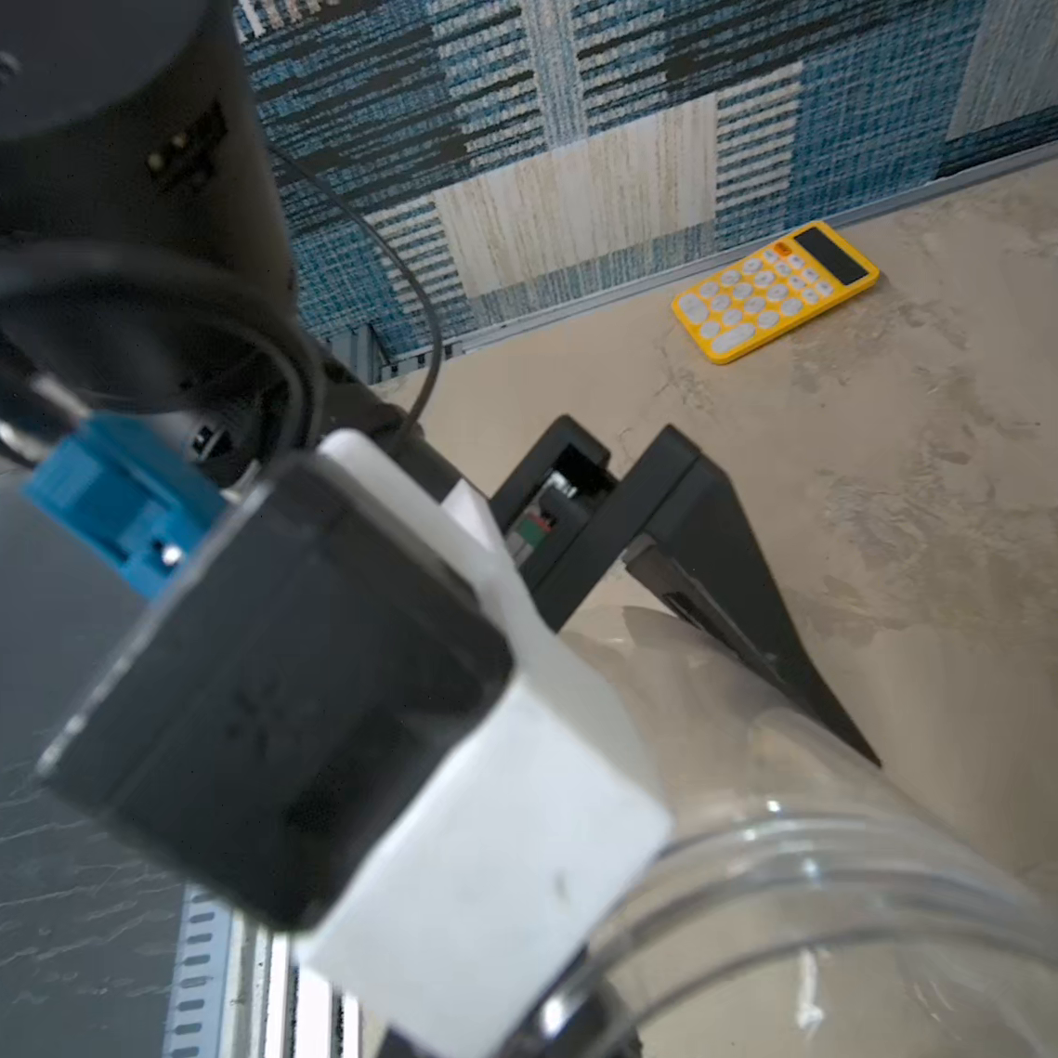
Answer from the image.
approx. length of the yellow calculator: 0.142 metres
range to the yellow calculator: 0.509 metres
